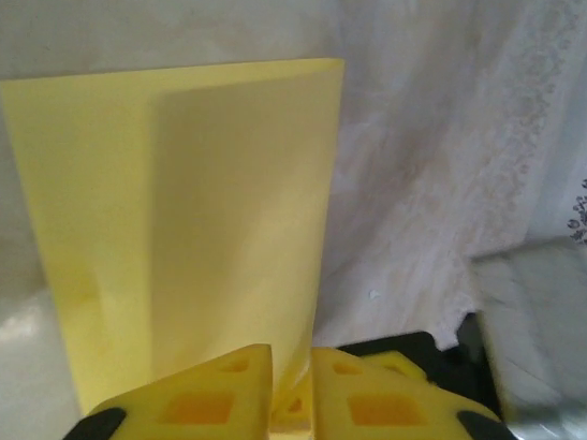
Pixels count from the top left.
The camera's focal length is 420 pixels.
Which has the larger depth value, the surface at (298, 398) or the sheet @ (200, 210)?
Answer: the surface at (298, 398)
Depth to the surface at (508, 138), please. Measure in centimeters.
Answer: 35.6 cm
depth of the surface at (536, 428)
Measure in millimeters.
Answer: 77 mm
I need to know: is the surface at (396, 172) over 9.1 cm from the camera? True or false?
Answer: true
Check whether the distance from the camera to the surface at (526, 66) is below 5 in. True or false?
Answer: false
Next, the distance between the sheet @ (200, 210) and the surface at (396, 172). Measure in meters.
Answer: 0.119 m
